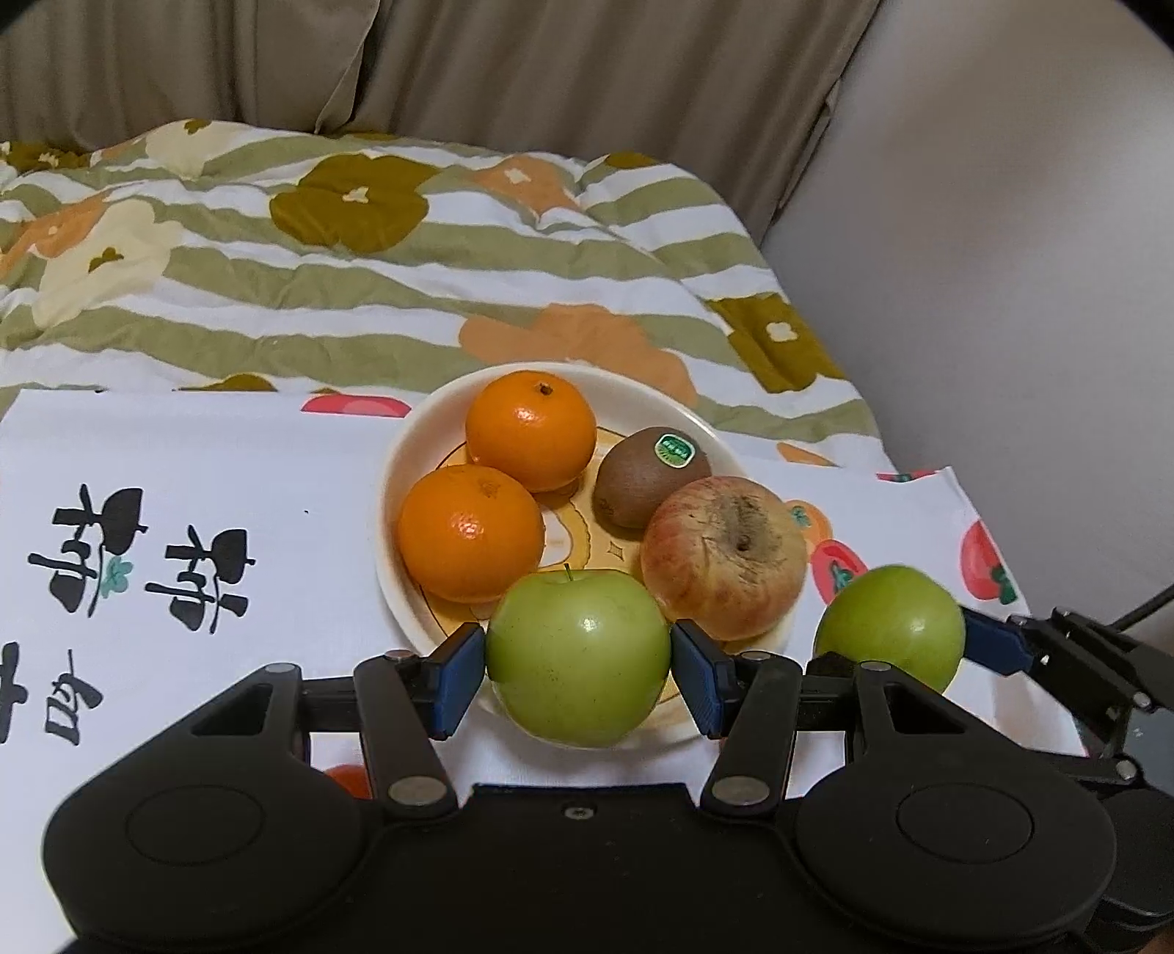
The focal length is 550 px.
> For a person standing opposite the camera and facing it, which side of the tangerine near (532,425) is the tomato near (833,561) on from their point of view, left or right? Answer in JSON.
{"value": "left"}
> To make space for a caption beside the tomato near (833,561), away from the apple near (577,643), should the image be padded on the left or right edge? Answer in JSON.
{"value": "right"}
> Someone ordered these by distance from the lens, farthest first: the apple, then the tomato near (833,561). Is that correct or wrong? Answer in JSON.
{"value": "wrong"}
